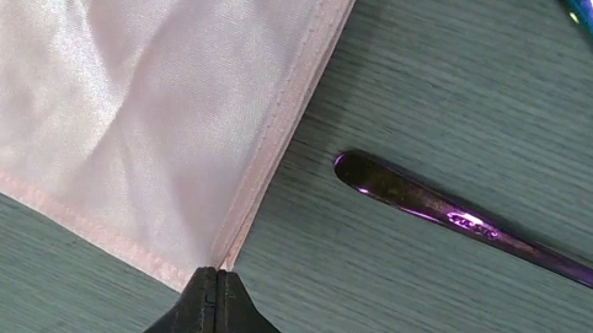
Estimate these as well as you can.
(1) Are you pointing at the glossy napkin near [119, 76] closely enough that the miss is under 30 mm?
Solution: no
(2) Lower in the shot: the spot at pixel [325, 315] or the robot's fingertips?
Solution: the spot at pixel [325, 315]
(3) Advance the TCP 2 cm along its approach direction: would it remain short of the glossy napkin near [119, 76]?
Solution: yes
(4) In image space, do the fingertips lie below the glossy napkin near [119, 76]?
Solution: yes
